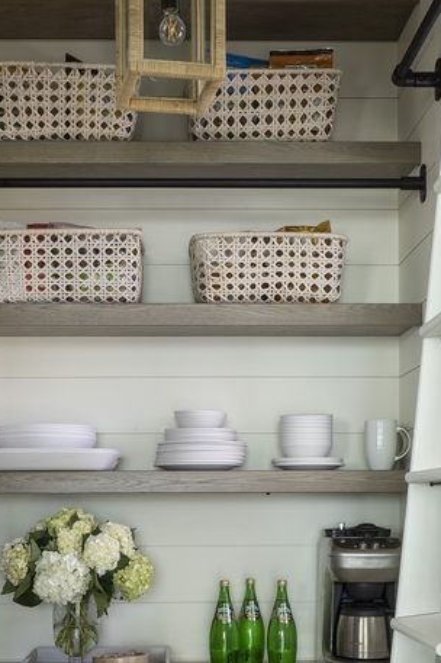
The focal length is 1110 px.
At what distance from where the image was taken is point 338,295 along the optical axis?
3.15m

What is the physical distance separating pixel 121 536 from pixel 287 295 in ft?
2.56

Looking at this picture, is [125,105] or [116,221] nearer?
[125,105]

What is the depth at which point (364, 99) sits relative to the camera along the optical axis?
3382 millimetres

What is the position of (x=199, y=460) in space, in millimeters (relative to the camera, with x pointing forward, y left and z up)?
(2940, 56, -345)

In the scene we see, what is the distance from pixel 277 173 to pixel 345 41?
0.54 meters

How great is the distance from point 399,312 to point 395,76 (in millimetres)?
604

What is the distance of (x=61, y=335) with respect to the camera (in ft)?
10.5

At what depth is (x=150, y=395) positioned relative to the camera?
3268mm

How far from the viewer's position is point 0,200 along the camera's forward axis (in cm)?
329

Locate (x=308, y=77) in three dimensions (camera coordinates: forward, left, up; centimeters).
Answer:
(301, -23, 67)

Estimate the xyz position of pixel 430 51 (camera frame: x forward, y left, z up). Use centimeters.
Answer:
(300, -55, 73)

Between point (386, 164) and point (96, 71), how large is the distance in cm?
81

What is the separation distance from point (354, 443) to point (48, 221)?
1.12 meters

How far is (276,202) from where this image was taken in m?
3.34

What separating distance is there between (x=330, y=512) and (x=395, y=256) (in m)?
0.79

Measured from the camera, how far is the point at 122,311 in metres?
2.91

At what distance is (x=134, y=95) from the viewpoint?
225cm

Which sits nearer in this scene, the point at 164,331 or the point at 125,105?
the point at 125,105

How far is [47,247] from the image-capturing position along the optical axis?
2.93 metres

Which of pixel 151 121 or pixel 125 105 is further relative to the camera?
pixel 151 121
